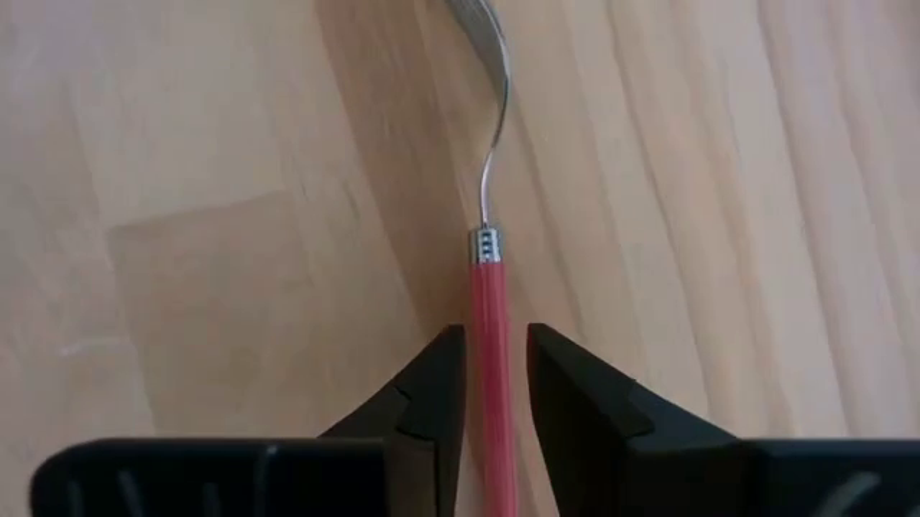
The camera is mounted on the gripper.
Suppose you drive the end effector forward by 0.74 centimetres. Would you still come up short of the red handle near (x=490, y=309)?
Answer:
Yes.
